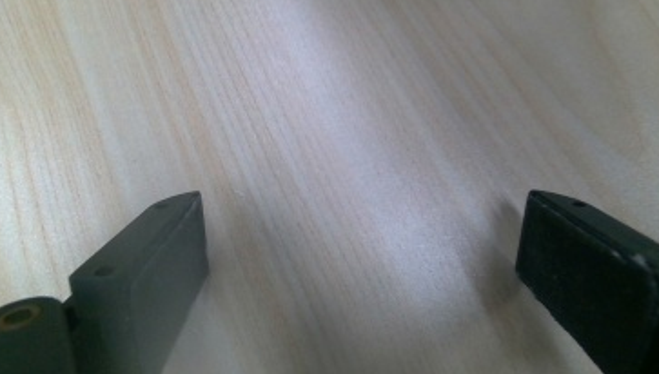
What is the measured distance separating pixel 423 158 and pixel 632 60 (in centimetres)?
6.8

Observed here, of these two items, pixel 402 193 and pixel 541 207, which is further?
pixel 402 193

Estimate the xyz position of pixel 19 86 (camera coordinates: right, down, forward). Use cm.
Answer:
(-9.1, -3.0, 11.4)

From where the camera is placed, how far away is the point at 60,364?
50 millimetres

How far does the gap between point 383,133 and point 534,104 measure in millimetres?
43

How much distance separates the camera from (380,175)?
4.20 inches

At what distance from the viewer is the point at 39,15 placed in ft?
0.39

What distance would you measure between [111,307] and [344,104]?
7.6cm

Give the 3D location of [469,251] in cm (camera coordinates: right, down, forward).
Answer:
(3.6, 1.7, 10.2)

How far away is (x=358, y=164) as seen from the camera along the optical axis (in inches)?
4.23

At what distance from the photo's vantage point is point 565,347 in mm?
97

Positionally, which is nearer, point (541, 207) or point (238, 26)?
point (541, 207)

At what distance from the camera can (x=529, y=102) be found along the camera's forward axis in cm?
11.1

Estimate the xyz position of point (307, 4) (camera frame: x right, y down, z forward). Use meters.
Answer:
(-0.007, -0.055, 0.119)

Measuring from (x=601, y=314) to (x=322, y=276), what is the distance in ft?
0.19

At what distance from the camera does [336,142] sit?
0.11 metres

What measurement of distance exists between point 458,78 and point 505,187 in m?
0.03

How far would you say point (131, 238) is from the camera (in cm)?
6.9

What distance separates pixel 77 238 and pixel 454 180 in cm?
10.2

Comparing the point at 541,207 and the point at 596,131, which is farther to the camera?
the point at 596,131

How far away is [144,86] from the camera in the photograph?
0.11 m
